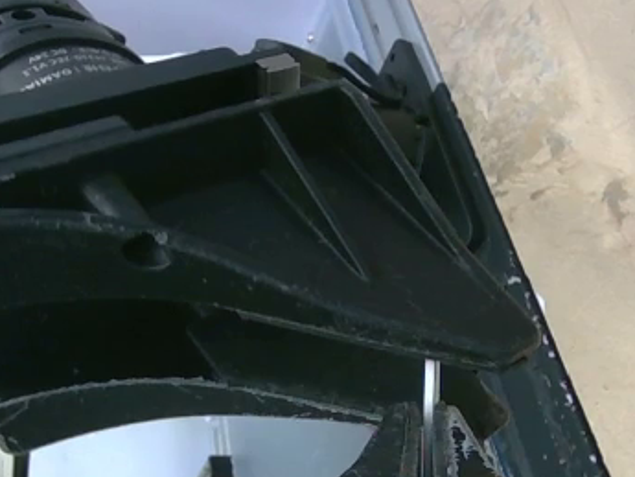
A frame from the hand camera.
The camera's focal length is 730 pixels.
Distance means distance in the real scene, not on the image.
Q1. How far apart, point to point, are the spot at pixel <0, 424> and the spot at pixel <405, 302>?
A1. roughly 10.0 cm

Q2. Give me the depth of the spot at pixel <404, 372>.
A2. roughly 17.4 cm

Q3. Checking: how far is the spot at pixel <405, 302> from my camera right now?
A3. roughly 14.8 cm

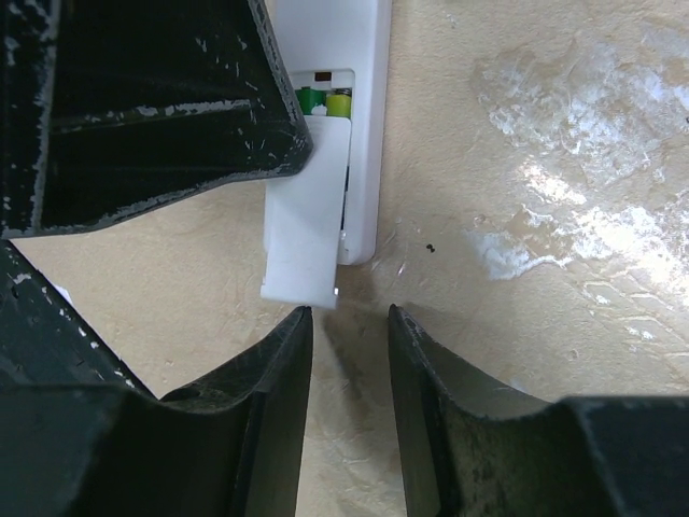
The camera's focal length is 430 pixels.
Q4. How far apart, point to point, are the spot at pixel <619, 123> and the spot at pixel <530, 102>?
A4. roughly 2.7 cm

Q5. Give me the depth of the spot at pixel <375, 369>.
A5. roughly 15.6 cm

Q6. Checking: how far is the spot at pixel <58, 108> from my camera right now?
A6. roughly 6.5 cm

